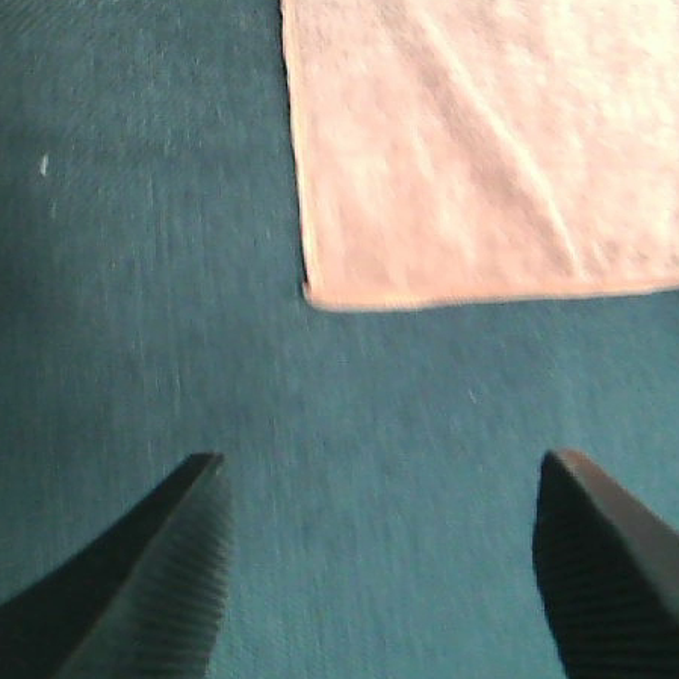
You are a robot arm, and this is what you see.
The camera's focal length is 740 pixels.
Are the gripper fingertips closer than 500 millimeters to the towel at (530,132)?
yes

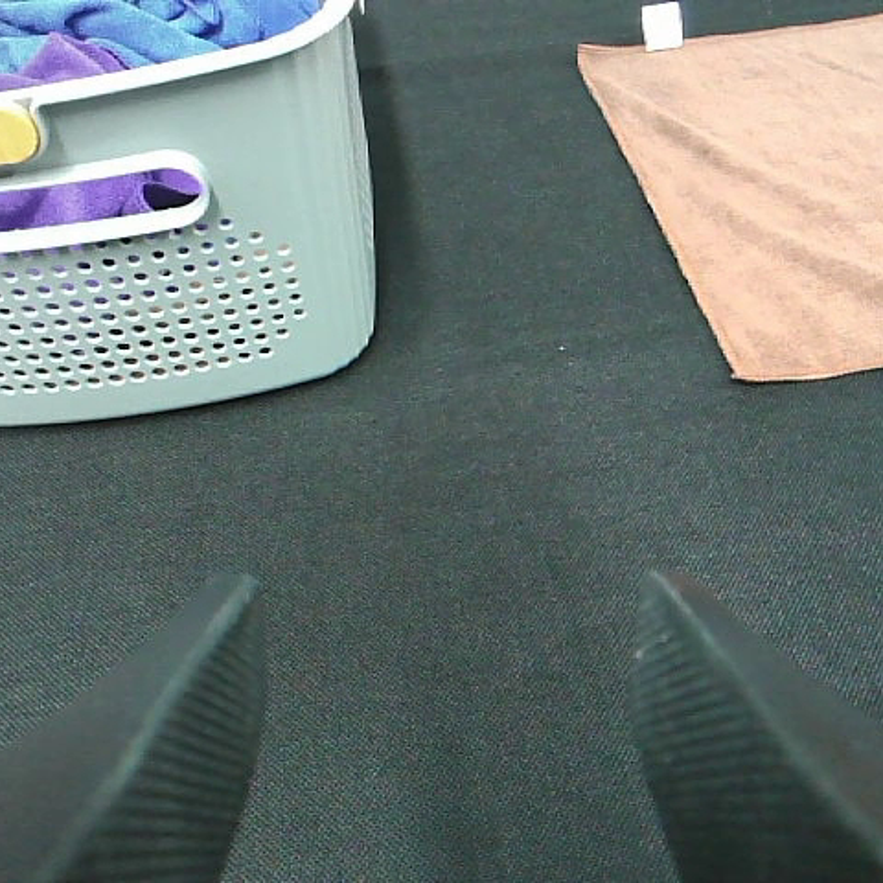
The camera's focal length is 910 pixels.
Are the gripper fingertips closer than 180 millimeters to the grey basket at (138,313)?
no

